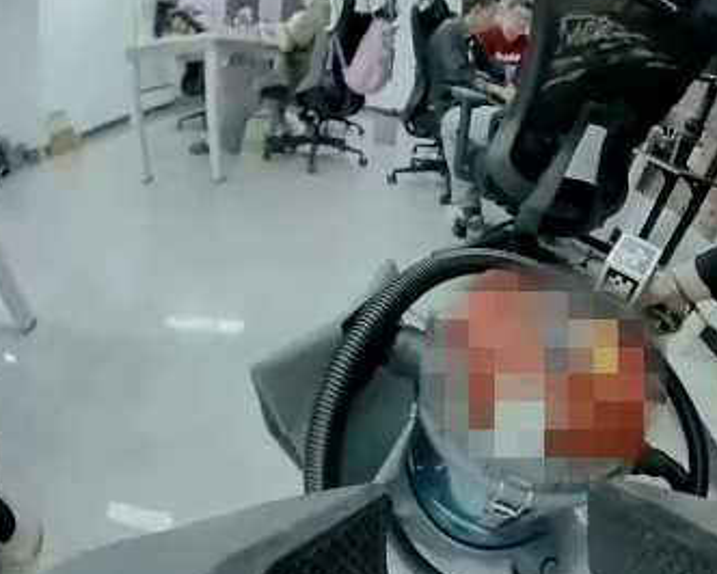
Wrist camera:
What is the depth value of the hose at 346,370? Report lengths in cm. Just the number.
33.9
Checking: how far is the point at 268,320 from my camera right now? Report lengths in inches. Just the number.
38.7
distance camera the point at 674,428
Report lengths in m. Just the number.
0.578
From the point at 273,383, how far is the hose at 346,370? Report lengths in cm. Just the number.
7.3
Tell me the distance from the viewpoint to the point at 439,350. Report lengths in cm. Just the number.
32.9
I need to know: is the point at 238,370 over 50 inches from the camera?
No
